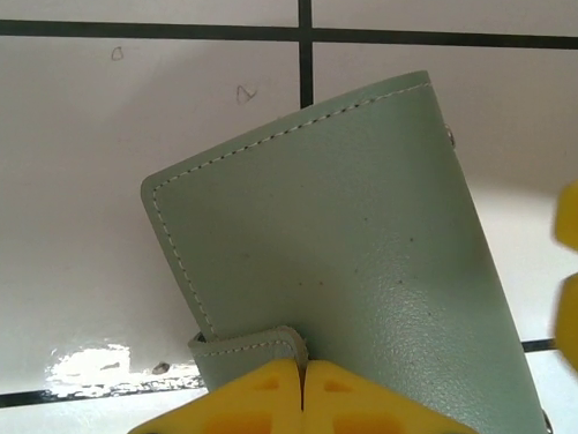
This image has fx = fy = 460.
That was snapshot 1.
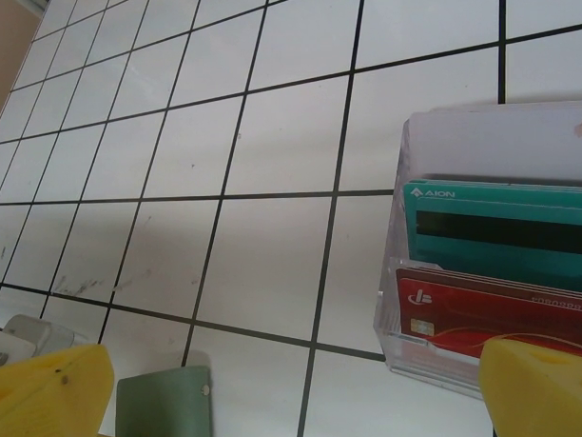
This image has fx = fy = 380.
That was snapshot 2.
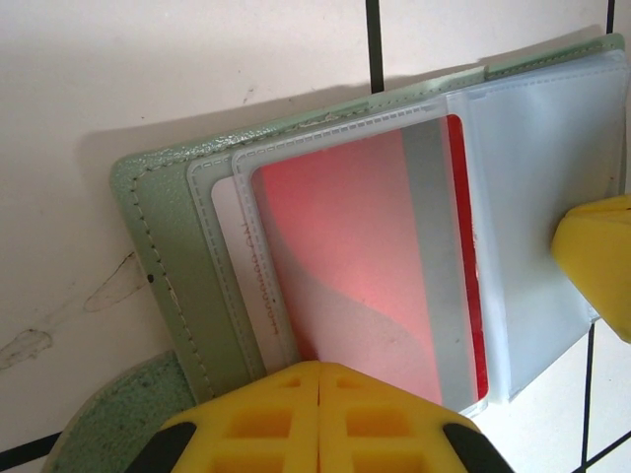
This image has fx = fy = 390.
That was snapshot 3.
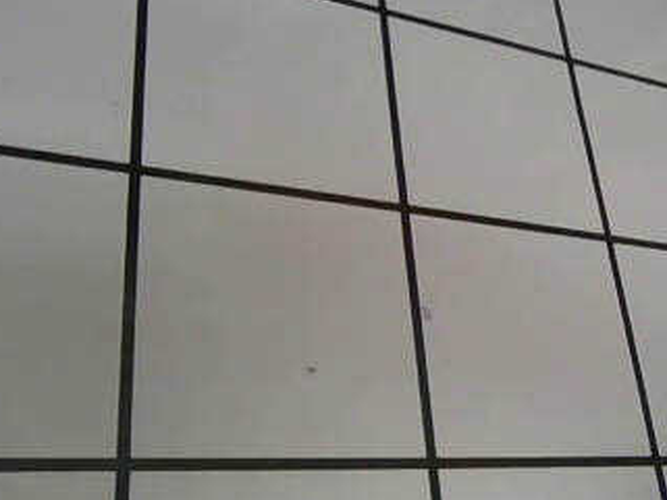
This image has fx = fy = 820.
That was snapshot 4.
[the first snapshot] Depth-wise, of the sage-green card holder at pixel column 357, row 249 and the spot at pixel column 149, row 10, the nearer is the sage-green card holder at pixel column 357, row 249.
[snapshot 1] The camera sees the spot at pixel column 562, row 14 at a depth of 142 mm.
